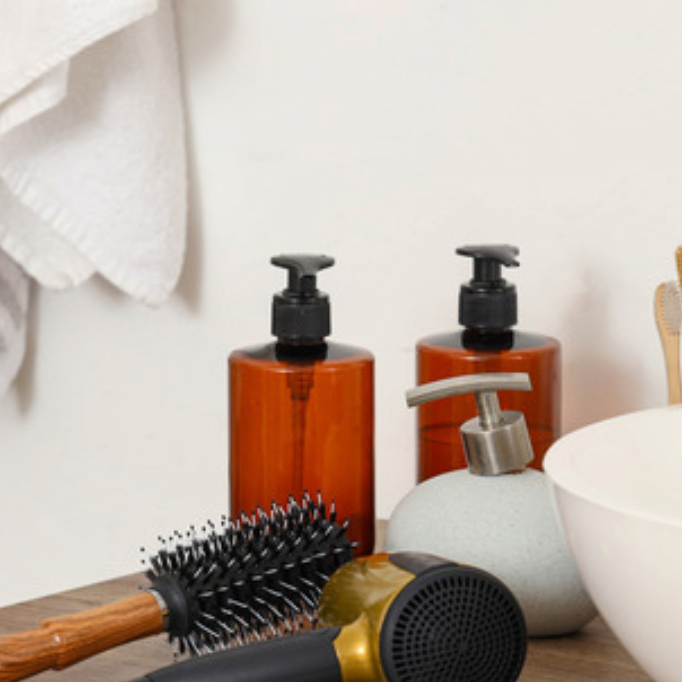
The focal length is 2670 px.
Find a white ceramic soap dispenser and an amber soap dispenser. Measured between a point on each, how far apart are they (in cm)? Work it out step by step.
White ceramic soap dispenser: at (495, 509), depth ≈ 140.9 cm
Amber soap dispenser: at (303, 412), depth ≈ 148.2 cm
Gap across the image ≈ 11.0 cm
Depth gap = 148.2 - 140.9 = 7.3 cm
Straight-line distance = sqrt(gap across the image^2 + depth gap^2) = sqrt(11.0^2 + 7.3^2) = 13.2 cm
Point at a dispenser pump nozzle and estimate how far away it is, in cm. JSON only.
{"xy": [491, 423], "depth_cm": 143.0}
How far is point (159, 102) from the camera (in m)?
1.768
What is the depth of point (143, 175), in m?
1.771
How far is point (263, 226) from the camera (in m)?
1.795
